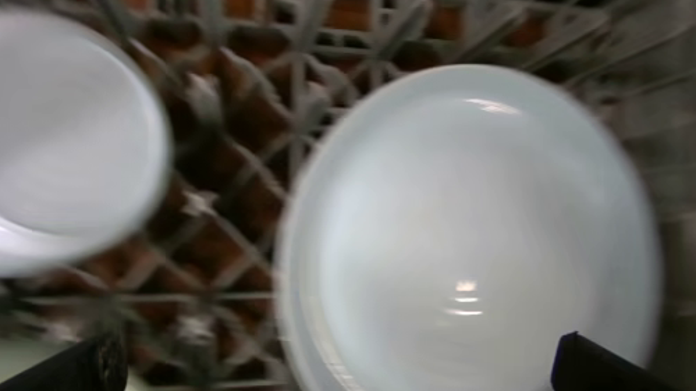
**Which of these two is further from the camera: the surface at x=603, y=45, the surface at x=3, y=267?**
The surface at x=603, y=45

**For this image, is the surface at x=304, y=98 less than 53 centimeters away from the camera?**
Yep

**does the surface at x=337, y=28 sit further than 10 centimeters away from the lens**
Yep

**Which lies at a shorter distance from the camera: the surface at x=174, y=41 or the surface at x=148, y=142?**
The surface at x=148, y=142

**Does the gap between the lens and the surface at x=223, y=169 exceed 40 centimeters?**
Nope

